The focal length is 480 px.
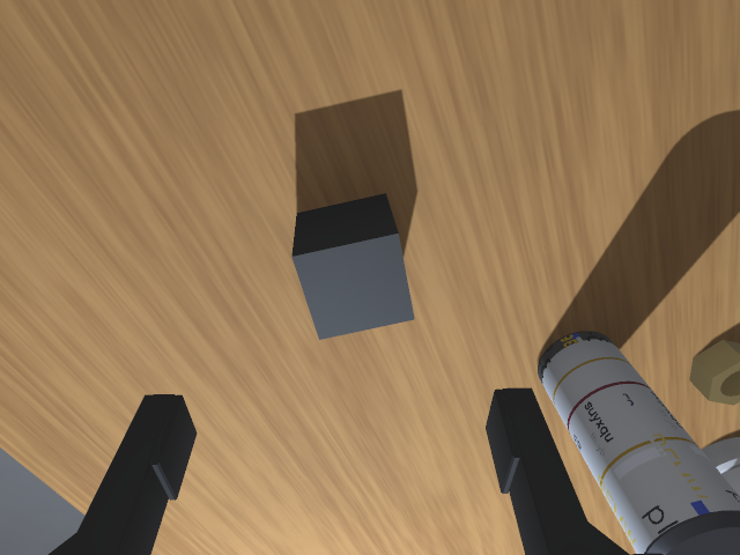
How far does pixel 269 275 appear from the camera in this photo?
27.4cm

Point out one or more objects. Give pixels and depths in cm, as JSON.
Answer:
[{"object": "cube", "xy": [352, 266], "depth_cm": 21.9}, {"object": "can", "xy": [639, 451], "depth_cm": 23.5}, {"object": "nut", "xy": [716, 371], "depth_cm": 32.0}]

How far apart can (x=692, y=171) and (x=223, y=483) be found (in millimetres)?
372

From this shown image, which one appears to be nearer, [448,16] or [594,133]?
[448,16]

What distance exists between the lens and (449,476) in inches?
15.05

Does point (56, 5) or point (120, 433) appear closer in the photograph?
point (56, 5)

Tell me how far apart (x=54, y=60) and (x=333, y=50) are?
0.398ft

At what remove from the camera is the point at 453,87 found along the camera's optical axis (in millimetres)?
229

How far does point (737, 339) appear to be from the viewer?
13.04 inches

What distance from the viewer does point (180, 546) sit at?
0.399 metres

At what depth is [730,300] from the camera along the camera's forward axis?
0.312 m

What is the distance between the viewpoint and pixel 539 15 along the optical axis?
8.52 inches

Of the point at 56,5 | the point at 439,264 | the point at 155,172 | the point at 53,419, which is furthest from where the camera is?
the point at 53,419

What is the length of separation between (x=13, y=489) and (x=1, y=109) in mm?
1540

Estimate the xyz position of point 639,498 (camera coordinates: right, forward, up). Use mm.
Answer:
(125, 223, -103)

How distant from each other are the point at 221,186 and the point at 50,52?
0.089 meters

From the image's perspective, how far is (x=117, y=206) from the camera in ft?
0.804

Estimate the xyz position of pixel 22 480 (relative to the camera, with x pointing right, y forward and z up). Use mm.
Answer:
(-955, 1318, -558)
